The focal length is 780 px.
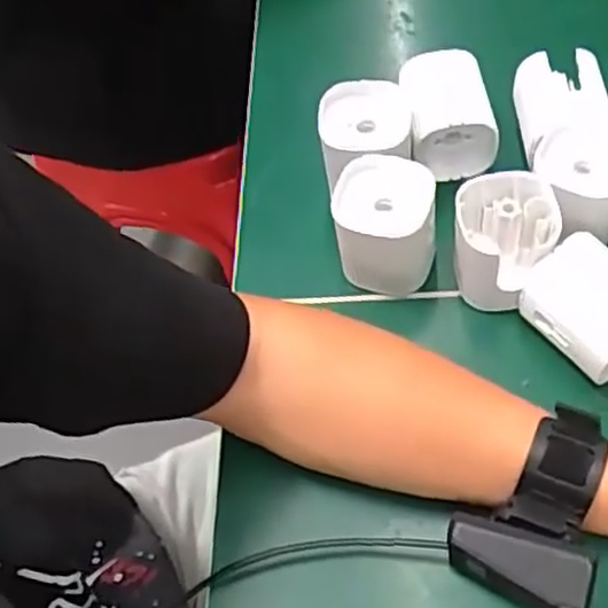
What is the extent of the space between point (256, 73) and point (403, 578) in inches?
14.98

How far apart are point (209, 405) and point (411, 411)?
0.316 ft

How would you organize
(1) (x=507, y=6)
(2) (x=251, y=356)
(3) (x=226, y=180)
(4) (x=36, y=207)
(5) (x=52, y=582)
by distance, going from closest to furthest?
(4) (x=36, y=207)
(5) (x=52, y=582)
(2) (x=251, y=356)
(1) (x=507, y=6)
(3) (x=226, y=180)

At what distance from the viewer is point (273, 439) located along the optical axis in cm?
39.6

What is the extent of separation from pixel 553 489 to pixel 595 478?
2.0cm

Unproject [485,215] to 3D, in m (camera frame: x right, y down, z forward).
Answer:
(0.109, -0.053, 0.457)

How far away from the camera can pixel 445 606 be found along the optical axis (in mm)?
374

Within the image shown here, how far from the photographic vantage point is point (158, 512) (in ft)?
1.997

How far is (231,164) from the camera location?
0.936m

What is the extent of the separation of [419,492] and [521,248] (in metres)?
0.164

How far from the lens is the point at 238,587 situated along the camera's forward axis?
1.322 ft

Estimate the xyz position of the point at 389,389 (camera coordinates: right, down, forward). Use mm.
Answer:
(42, 41, 374)

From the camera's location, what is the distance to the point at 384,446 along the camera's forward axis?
378mm

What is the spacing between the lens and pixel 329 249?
565 mm

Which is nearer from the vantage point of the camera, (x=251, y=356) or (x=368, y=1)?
(x=251, y=356)

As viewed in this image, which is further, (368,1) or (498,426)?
(368,1)

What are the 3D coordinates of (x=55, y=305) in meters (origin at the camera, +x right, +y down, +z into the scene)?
(-0.095, 0.001, 0.318)

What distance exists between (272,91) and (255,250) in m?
0.119

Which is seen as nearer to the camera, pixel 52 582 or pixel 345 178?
pixel 52 582

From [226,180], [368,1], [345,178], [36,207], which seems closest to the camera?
[36,207]

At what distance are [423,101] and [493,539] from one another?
0.881 ft

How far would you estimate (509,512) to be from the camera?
0.364 metres

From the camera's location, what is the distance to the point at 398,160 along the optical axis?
0.443m
